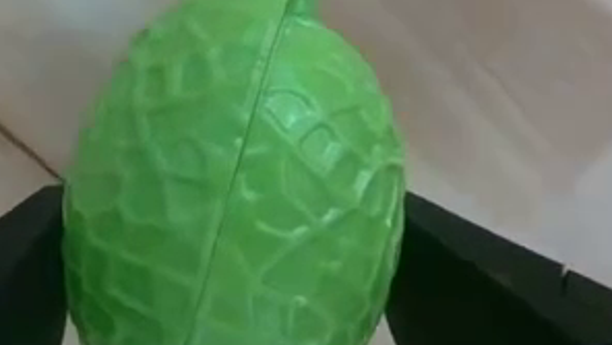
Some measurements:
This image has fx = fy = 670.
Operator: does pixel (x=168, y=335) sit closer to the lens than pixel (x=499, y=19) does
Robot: Yes
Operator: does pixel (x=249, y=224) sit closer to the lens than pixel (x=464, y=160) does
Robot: Yes
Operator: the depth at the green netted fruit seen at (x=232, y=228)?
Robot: 80 millimeters
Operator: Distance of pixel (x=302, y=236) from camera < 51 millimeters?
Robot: No
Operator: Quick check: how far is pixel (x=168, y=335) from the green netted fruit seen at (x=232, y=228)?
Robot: 16 millimeters
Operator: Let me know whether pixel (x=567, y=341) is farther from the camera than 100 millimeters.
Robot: No
